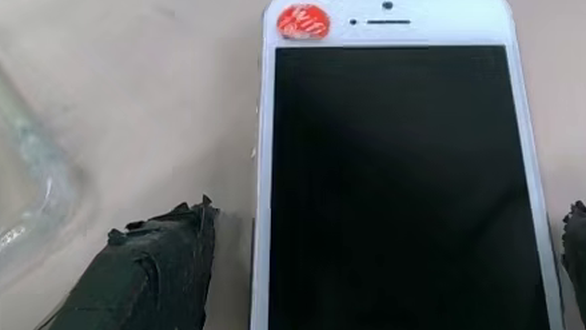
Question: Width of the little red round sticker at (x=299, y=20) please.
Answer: 0.012 meters

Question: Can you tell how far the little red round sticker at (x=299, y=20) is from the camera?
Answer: 0.121 meters

